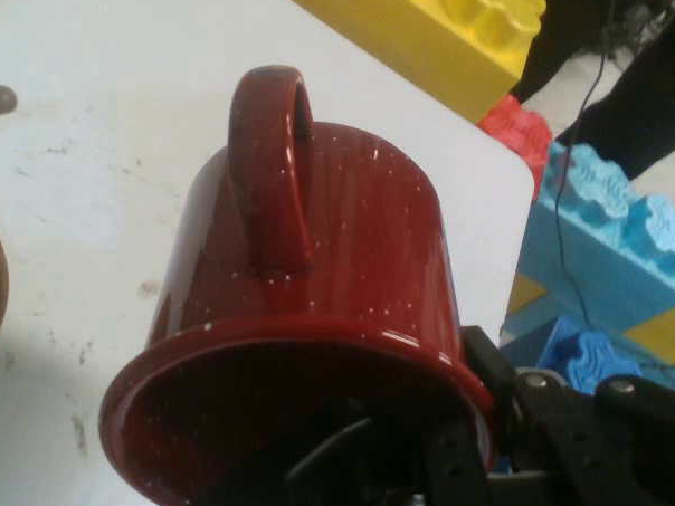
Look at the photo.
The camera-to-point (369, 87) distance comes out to 56.2 cm.
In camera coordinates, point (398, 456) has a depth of 13.1 cm.
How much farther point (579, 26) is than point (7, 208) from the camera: 47.2 cm.
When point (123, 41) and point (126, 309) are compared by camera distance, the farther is point (123, 41).
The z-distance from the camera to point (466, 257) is 52.0 cm.
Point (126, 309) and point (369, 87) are 28.6 cm apart.
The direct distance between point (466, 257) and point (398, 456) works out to 40.1 cm.
